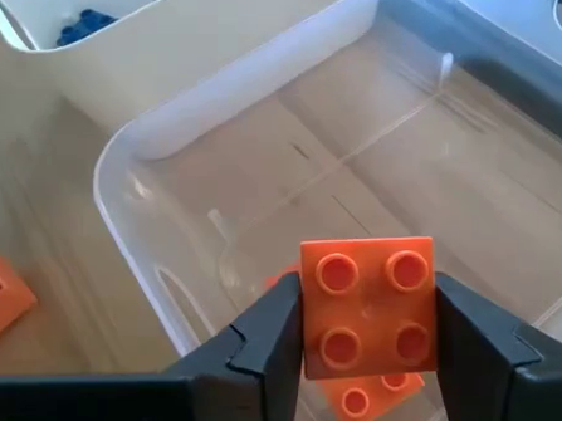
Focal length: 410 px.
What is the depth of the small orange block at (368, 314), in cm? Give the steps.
Physical size ≈ 2.9 cm
Edge pixels: (365, 240), (372, 374)
Size in the image = sqrt((372 - 365)^2 + (374 - 240)^2) = 134 px
Depth = focal length * physical size / size in the image = 410 * 2.9 / 134 = 8.9 cm
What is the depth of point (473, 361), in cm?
7.3
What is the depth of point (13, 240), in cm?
21.2
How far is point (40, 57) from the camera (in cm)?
15.9
